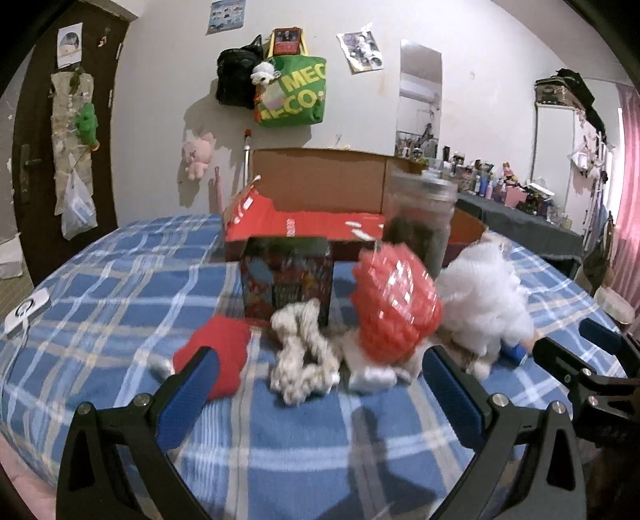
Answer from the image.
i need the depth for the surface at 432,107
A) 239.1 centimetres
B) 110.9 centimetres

B

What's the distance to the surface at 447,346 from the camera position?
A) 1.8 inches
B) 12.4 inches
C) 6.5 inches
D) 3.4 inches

C

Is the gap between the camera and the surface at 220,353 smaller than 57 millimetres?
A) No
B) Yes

A

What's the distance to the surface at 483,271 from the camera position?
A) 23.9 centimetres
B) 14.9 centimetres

B

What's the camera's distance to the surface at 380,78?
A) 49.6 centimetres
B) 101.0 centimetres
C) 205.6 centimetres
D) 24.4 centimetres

B

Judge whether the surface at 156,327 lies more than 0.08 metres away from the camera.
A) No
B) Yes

B

